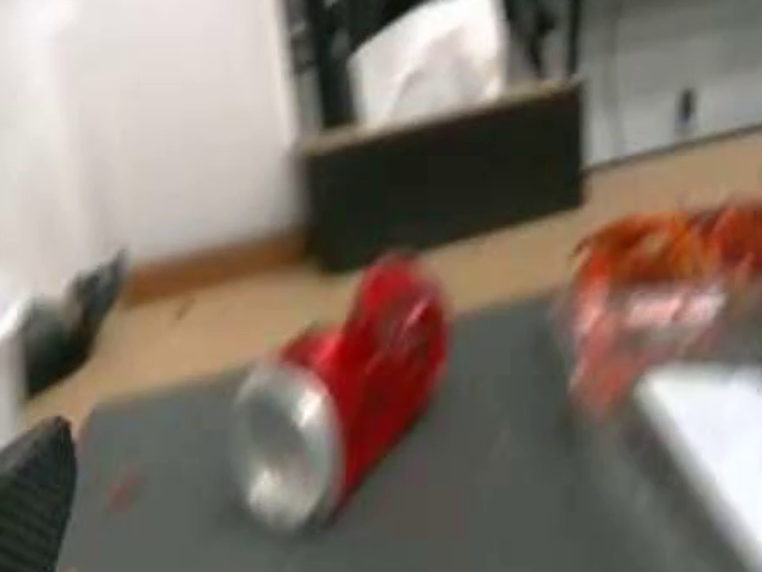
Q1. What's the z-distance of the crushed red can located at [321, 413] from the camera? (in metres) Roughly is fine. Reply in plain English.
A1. The crushed red can located at [321, 413] appears at a camera distance of 0.34 metres.

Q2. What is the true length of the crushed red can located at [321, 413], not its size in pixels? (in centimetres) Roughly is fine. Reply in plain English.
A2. At full length, the crushed red can located at [321, 413] measures close to 13 centimetres.

